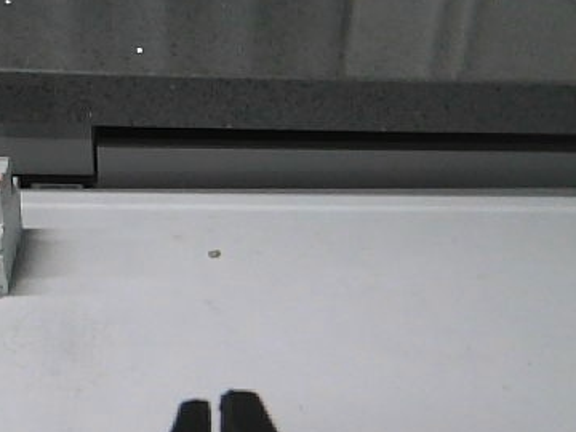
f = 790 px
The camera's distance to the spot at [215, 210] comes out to 58.2cm.
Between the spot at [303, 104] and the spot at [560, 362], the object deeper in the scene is the spot at [303, 104].
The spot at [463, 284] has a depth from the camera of 53.1cm.
